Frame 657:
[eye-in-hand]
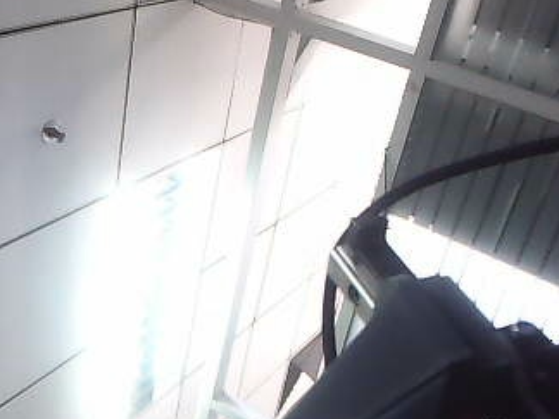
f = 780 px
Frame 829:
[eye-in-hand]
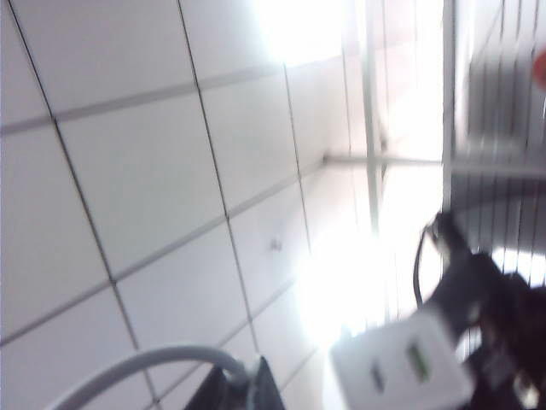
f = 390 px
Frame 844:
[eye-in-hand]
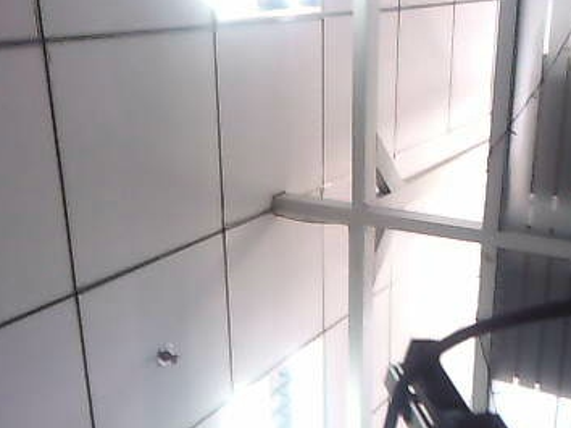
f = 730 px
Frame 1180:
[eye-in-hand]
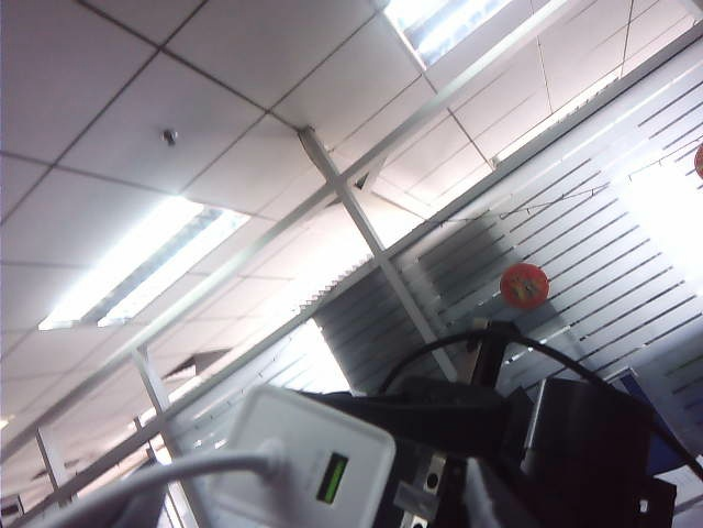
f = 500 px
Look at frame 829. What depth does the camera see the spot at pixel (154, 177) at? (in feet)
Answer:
4.7
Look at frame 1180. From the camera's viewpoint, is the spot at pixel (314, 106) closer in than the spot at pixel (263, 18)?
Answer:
No
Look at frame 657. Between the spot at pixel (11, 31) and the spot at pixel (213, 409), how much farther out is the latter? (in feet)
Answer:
3.5
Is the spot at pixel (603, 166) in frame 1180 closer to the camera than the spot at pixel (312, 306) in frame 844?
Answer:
Yes
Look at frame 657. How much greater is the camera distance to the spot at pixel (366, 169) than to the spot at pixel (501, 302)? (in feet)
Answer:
5.2
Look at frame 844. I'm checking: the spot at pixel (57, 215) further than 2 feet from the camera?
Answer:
Yes
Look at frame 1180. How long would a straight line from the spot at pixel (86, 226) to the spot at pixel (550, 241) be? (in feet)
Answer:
5.8
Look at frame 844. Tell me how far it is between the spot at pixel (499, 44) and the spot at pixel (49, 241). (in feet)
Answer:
3.8
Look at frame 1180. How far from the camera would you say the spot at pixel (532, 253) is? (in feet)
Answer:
5.9
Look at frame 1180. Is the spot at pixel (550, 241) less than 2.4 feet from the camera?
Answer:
No
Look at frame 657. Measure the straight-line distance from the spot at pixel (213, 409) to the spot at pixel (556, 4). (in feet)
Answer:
5.7
